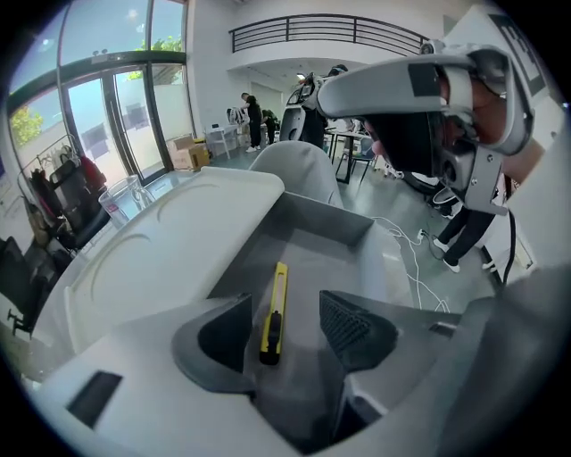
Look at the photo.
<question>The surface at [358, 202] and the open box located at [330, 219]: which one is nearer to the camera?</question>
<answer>the open box located at [330, 219]</answer>
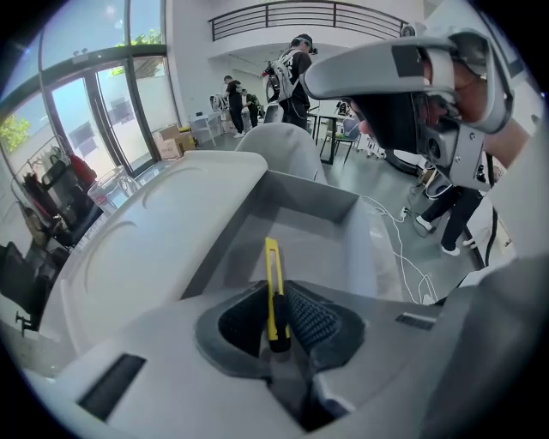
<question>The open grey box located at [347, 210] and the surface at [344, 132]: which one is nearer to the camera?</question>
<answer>the open grey box located at [347, 210]</answer>
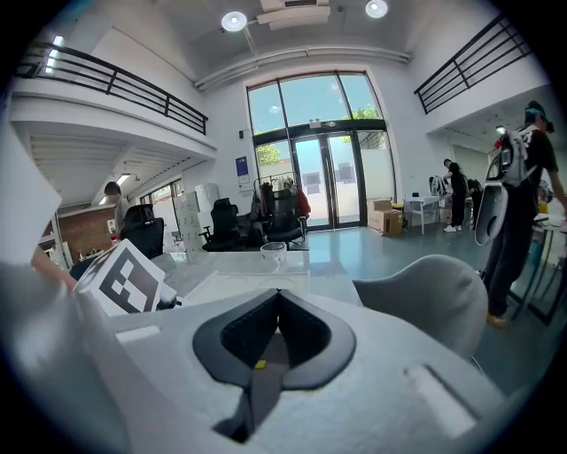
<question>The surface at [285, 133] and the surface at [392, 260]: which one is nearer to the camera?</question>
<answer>the surface at [392, 260]</answer>
